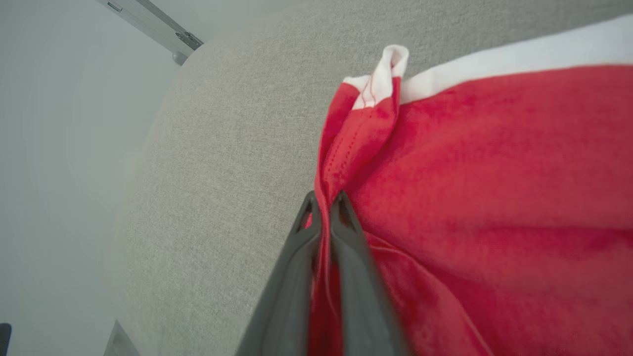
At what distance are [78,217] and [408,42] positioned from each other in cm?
87.1

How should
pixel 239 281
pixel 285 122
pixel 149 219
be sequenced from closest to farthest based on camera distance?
pixel 239 281
pixel 285 122
pixel 149 219

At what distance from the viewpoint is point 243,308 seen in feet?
0.61

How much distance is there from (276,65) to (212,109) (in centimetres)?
10.3

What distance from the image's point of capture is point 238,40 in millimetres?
351

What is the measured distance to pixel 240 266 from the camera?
200 mm

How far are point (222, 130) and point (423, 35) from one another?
217mm

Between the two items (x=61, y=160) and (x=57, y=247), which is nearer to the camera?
(x=57, y=247)

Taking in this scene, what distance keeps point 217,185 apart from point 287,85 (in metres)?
0.12

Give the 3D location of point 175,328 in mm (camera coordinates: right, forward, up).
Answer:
(-133, 226, -143)

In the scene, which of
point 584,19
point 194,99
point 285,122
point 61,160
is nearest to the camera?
point 584,19

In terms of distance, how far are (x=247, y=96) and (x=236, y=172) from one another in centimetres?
9.5

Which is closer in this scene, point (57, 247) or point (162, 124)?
point (162, 124)

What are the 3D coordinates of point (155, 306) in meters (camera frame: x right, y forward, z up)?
(-0.168, 0.251, -0.136)

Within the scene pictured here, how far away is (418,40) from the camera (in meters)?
0.18

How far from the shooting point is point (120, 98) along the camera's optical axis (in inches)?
30.41

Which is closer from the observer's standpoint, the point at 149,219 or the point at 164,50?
the point at 149,219

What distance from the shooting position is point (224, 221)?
0.742 feet

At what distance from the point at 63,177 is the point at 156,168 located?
59.1 centimetres

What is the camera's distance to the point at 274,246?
0.19 meters

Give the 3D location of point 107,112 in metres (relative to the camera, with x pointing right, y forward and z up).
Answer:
(-0.654, 0.747, 0.201)

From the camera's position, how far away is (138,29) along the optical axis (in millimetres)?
777

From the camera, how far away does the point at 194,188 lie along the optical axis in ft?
0.89
